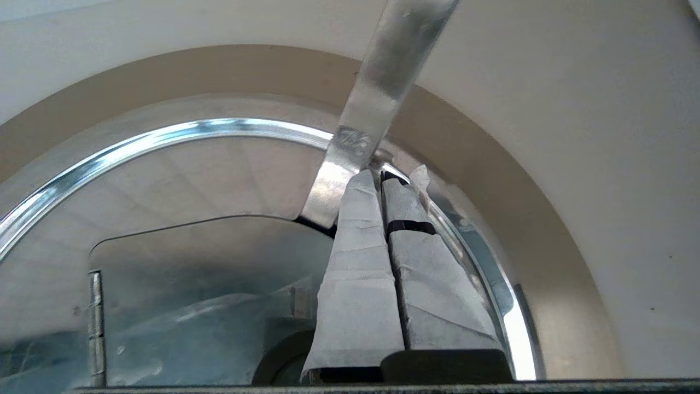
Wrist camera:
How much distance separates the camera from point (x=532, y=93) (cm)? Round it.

About 18 cm.

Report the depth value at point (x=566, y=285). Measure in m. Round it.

Depth: 0.16 m.

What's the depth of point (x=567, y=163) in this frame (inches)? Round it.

7 in from the camera.

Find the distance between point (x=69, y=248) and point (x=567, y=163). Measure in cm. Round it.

23 cm

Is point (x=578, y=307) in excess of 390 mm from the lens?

nope

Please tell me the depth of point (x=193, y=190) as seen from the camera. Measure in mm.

Maybe 152 mm.

